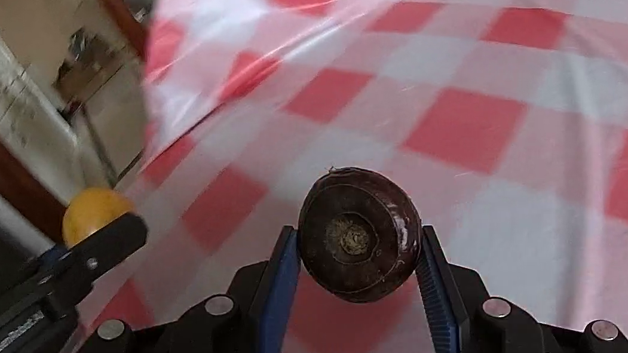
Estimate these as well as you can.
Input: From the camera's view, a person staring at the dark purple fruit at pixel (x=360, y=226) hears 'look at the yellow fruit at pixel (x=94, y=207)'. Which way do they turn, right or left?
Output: left
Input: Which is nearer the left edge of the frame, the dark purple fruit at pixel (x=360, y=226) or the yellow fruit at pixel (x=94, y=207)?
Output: the yellow fruit
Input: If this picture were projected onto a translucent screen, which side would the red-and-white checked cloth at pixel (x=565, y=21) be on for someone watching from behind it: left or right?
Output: left
